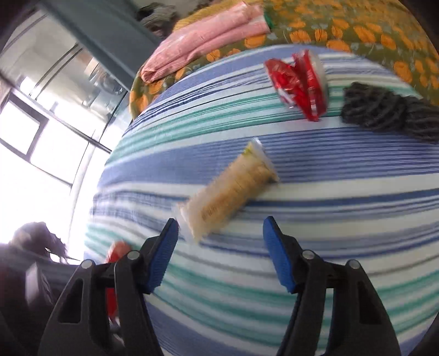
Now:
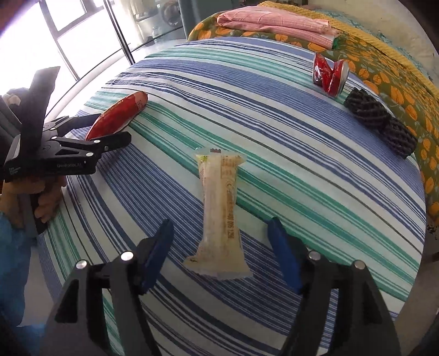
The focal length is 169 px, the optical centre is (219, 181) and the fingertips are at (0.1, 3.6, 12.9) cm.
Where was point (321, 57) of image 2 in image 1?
[277, 68]
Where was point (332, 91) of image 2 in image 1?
[318, 111]
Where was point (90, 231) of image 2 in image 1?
out of view
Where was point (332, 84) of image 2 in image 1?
[315, 103]
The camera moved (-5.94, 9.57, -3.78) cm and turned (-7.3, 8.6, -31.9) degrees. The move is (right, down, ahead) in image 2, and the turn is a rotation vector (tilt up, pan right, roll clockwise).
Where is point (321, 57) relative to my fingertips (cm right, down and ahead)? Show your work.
Match in image 1: (277, 68)
Lens distortion: too large to triangulate
Depth by eye ≈ 15.5 cm
Right of the camera ≈ 14.4 cm
Down from the camera ≈ -17.4 cm
Offset = (right, down, depth) − fingertips = (14.4, -17.4, 15.5) − (0.1, 3.6, 12.9) = (14.3, -21.0, 2.6) cm
Would the fingertips close on that exact spot? no
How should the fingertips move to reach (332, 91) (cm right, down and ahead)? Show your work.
Match in image 1: (318, 111)
Lens distortion: too large to triangulate
Depth by eye ≈ 15.9 cm
Right of the camera ≈ 14.7 cm
Down from the camera ≈ -11.7 cm
Offset = (right, down, depth) − fingertips = (14.7, -11.7, 15.9) − (0.1, 3.6, 12.9) = (14.6, -15.3, 3.0) cm
Would the fingertips close on that exact spot? no
